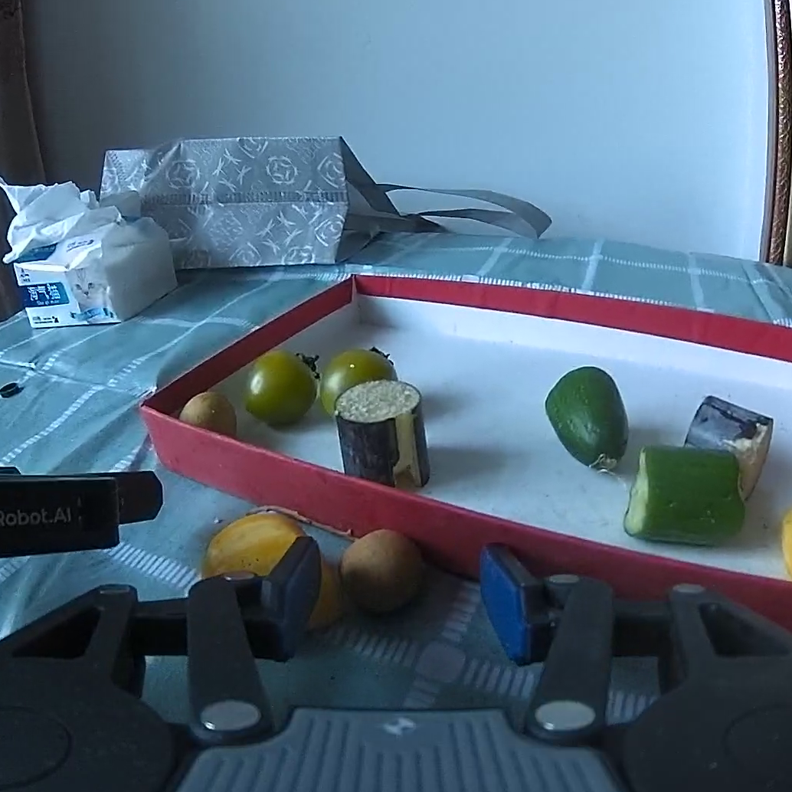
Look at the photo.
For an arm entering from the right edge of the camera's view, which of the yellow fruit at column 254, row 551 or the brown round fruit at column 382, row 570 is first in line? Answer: the brown round fruit
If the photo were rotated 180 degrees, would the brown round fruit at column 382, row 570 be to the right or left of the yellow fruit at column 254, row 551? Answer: left
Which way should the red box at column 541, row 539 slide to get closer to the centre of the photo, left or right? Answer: left
